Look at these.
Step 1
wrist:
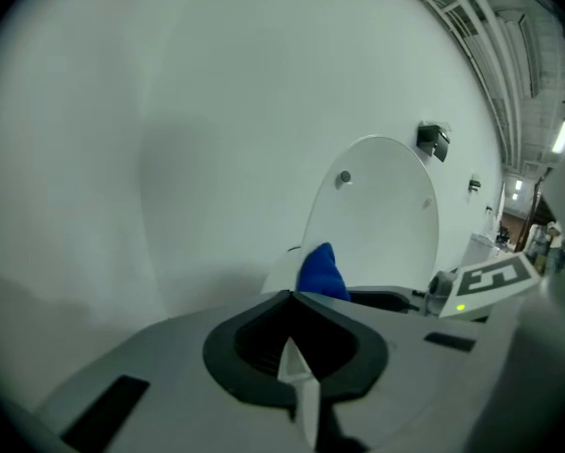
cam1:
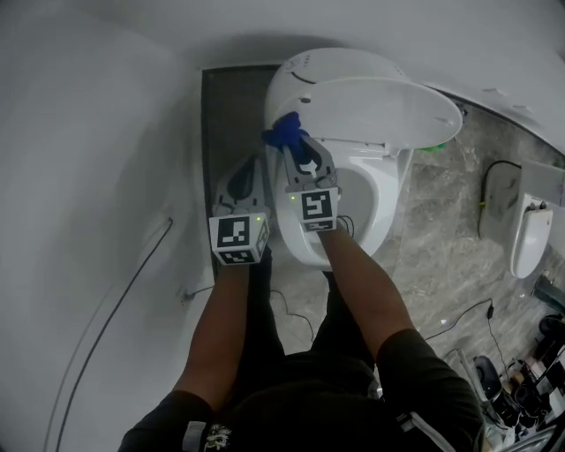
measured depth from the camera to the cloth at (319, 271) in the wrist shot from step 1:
0.164 m.
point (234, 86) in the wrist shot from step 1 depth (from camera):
0.314 m.
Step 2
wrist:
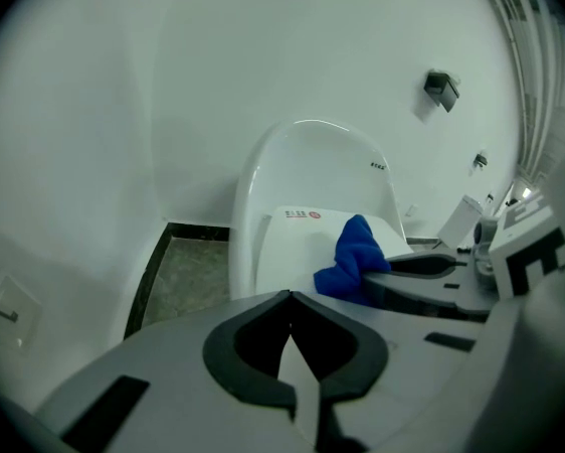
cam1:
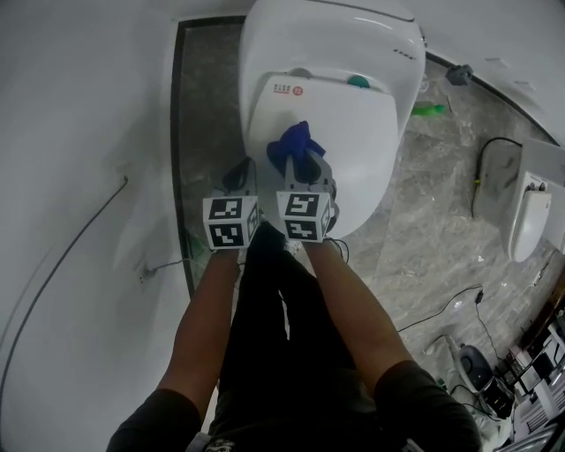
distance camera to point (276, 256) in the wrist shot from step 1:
0.529 m.
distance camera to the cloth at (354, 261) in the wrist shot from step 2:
0.140 m.
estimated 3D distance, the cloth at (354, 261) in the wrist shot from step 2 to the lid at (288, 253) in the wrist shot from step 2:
0.091 m.
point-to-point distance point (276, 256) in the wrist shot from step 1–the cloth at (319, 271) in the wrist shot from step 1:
0.375 m.
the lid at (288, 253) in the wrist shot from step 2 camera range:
0.207 m.
